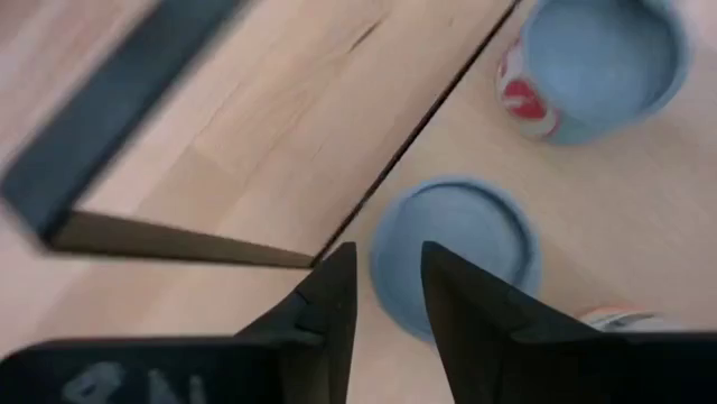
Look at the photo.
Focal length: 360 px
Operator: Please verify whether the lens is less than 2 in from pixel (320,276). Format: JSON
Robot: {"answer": false}
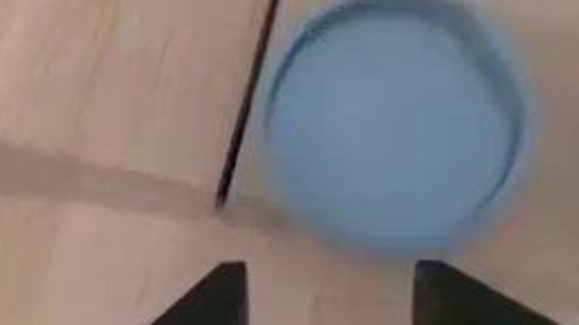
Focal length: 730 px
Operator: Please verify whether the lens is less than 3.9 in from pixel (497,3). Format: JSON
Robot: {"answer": false}
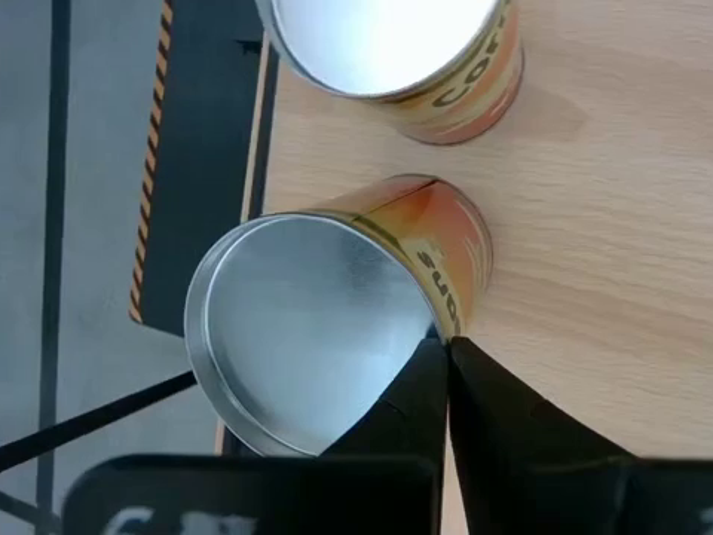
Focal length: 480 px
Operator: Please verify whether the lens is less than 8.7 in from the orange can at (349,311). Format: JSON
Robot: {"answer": true}
